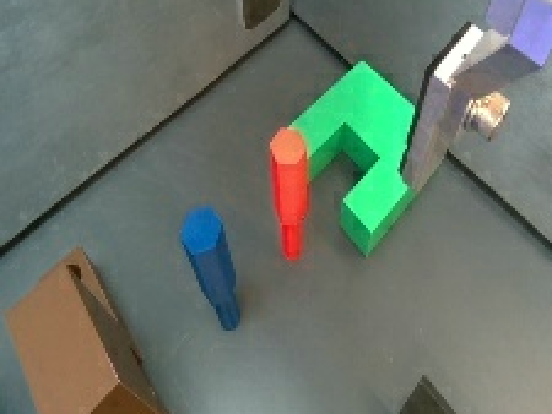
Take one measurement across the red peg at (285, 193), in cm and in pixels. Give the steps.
Real span ~ 2.2 cm
Opposite edges: (273, 193), (307, 193)
Span in pixels = 307 - 273 = 34 px
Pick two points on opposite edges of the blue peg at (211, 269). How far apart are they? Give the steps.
Real span ~ 2.1 cm
Opposite edges: (197, 274), (232, 263)
Span in pixels = sqrt((232 - 197)**2 + (274 - 263)**2) = 37 px
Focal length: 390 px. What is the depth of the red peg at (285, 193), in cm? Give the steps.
Depth = focal length * real span / span in pixels = 390 * 2.2 / 34 = 25.2 cm
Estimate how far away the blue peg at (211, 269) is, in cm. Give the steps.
Depth = focal length * real span / span in pixels = 390 * 2.1 / 37 = 22.1 cm
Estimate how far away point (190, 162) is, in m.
0.35
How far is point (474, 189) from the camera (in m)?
0.34
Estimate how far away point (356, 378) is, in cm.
26.5
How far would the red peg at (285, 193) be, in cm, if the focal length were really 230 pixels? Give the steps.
Depth = focal length * real span / span in pixels = 230 * 2.2 / 34 = 14.9 cm
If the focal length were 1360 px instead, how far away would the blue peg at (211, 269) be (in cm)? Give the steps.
Depth = focal length * real span / span in pixels = 1360 * 2.1 / 37 = 77.2 cm
